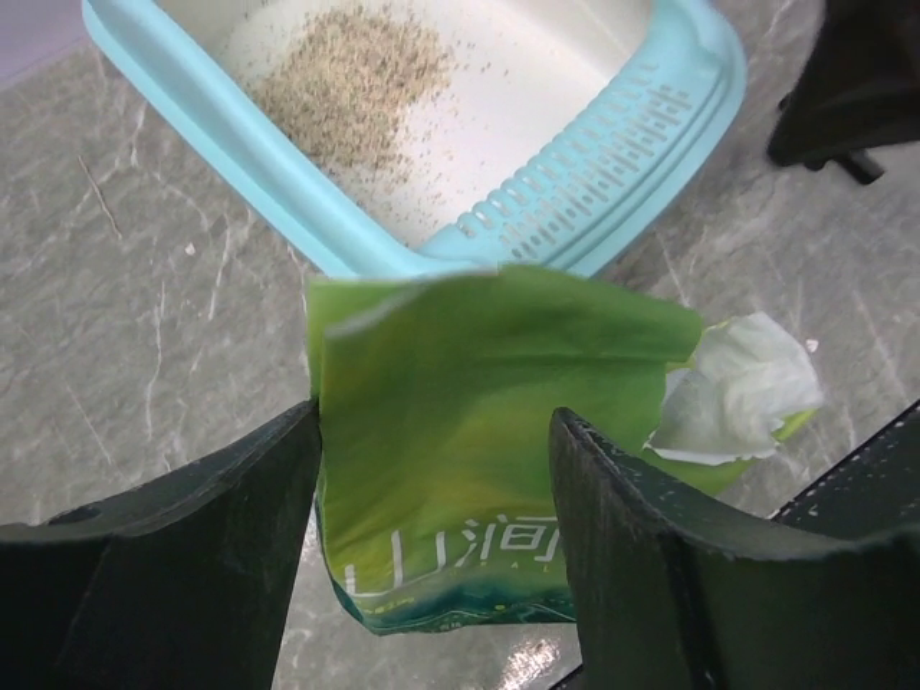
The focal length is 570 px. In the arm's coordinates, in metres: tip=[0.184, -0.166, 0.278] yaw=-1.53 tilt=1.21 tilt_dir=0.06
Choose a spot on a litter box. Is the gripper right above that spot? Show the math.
Litter box: at (189, 115)
Spot straight below the gripper: (467, 495)
Offset right in the picture ≈ -0.195 m
Offset up in the picture ≈ 0.249 m
Picture right, in the arm's axes = (cos(yaw), sin(yaw)) = (cos(-1.53), sin(-1.53)) = (0.041, -0.999)
Picture up, in the arm's axes = (-sin(yaw), cos(yaw)) = (0.999, 0.041)
Move = offset right × picture right + offset up × picture up = -0.195 × (0.041, -0.999) + 0.249 × (0.999, 0.041) = (0.241, 0.205) m
Goal = tip + move = (0.184, -0.166) + (0.241, 0.205) = (0.425, 0.039) m
Length of the move = √(0.241² + 0.205²) = 0.316 m
Lined up (within 0.02 m)? 0.316 ≥ 0.02, so no
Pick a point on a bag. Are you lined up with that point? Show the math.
Bag: at (460, 345)
Spot straight below the gripper: (467, 495)
Offset right in the picture ≈ 0.006 m
Offset up in the picture ≈ 0.019 m
Picture right, in the arm's axes = (cos(yaw), sin(yaw)) = (cos(-1.53), sin(-1.53)) = (0.041, -0.999)
Picture up, in the arm's axes = (-sin(yaw), cos(yaw)) = (0.999, 0.041)
Move = offset right × picture right + offset up × picture up = 0.006 × (0.041, -0.999) + 0.019 × (0.999, 0.041) = (0.019, -0.005) m
Goal = tip + move = (0.184, -0.166) + (0.019, -0.005) = (0.203, -0.171) m
Length of the move = √(0.019² + (-0.005)²) = 0.01965 m
Lined up (within 0.02 m)? 0.01965 < 0.02, so yes
